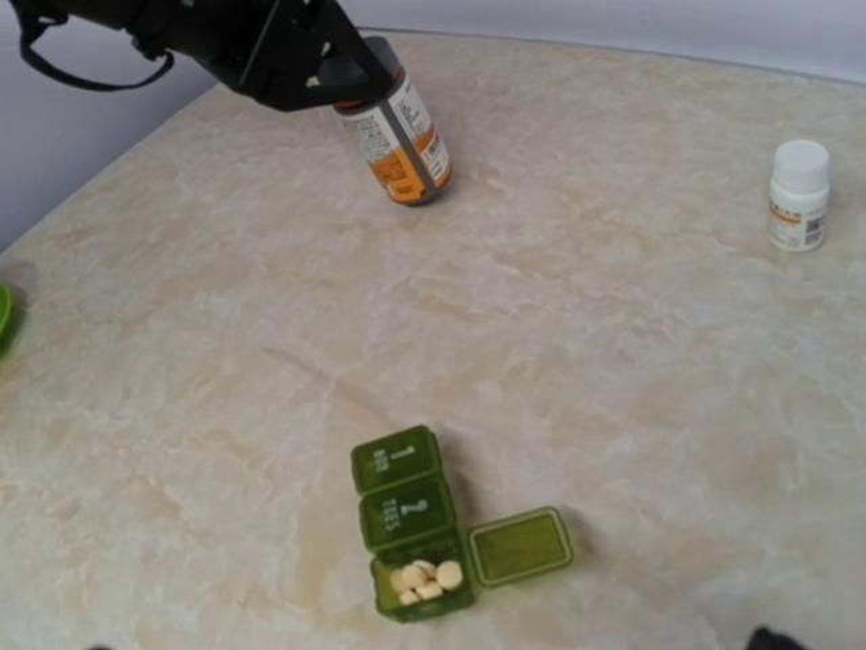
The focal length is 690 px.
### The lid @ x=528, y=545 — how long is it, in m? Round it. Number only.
0.04

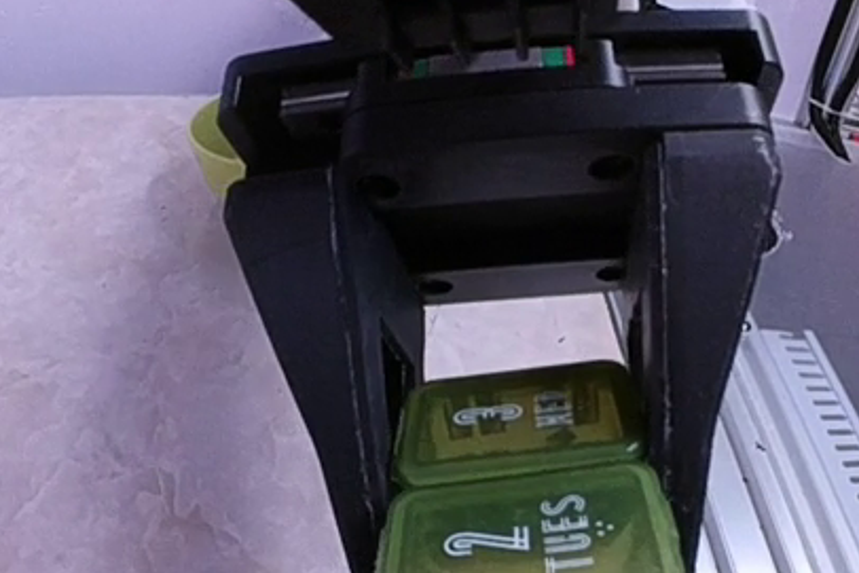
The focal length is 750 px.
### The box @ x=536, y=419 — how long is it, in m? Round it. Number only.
0.04

